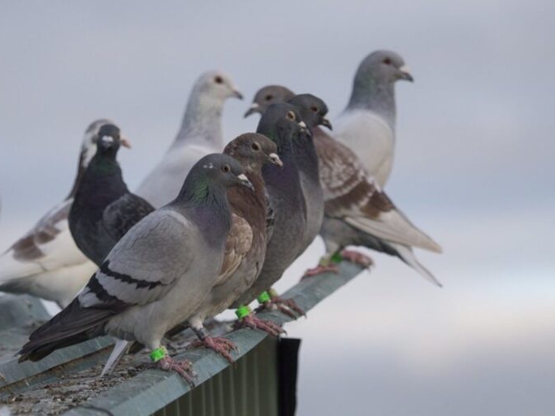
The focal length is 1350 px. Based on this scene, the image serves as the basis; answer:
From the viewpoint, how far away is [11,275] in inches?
529

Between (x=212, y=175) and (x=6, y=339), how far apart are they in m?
5.05

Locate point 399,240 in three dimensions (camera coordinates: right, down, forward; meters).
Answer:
(1.23, 0.33, 13.61)

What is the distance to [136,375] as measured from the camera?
7579mm

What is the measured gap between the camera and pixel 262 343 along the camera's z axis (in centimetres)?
1129

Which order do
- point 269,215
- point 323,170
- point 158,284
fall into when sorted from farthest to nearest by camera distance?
point 323,170, point 269,215, point 158,284

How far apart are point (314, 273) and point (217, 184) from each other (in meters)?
5.30

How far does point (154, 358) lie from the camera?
313 inches

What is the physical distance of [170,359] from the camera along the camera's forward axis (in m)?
7.91

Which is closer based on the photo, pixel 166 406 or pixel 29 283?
pixel 166 406

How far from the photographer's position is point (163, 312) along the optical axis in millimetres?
7978

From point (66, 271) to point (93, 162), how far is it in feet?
9.47

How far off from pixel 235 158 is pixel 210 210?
3.41 feet

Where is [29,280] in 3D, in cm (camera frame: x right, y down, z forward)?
(-252, 74, 1372)

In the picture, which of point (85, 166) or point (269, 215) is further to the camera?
point (85, 166)

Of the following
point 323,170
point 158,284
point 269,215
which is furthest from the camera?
point 323,170

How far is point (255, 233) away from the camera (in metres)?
8.85

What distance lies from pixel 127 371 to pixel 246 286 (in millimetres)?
963

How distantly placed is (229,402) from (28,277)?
439 centimetres

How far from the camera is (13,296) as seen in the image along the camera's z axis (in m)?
14.0

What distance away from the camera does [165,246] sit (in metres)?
7.89

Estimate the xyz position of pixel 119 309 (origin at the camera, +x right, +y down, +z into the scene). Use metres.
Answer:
(-0.94, 0.61, 8.01)

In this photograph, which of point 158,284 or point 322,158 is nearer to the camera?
point 158,284
